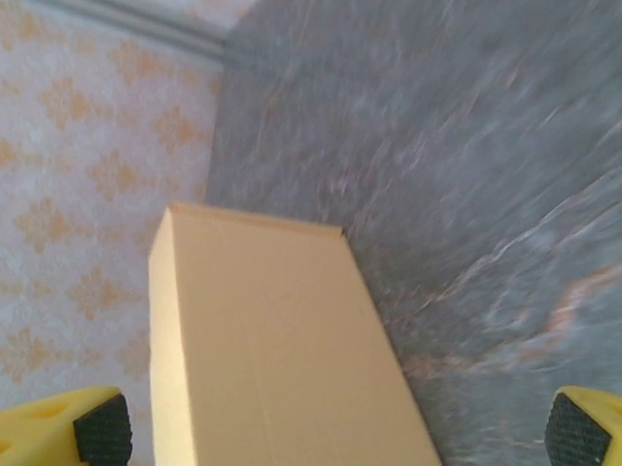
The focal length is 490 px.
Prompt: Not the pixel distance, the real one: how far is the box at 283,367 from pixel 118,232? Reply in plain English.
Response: I get 17.6 inches.

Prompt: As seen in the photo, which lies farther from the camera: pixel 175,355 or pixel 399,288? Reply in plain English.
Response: That would be pixel 399,288.

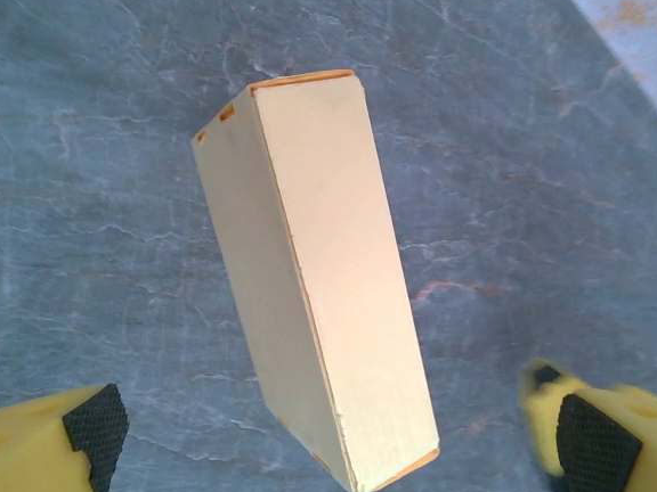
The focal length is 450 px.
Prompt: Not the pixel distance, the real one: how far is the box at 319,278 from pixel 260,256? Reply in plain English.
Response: I get 1.5 inches.

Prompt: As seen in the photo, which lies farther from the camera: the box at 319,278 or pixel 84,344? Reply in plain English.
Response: That would be pixel 84,344.

